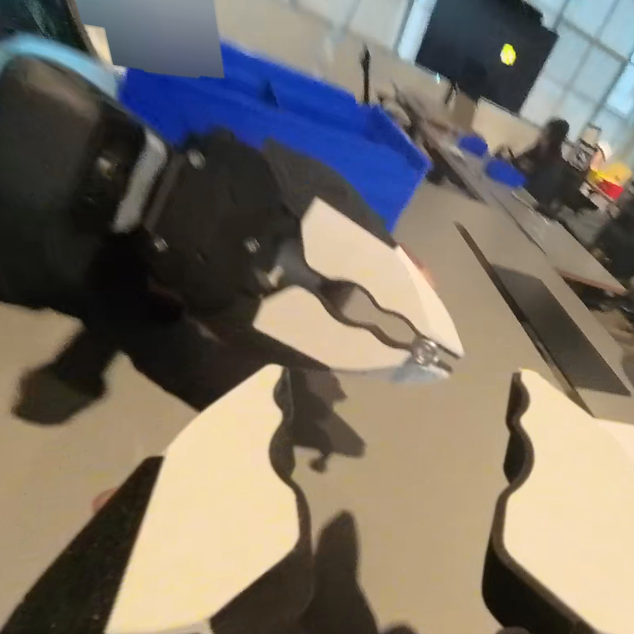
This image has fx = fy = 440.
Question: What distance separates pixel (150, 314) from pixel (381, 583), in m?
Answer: Around 0.226 metres

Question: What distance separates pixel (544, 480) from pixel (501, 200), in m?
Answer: Around 3.296 metres

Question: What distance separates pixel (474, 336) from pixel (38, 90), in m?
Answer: Around 0.388 metres

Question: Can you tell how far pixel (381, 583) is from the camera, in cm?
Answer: Around 20.3 centimetres

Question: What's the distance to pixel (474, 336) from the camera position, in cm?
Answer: Around 43.9 centimetres

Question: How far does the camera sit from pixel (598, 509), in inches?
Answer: Around 2.5 inches

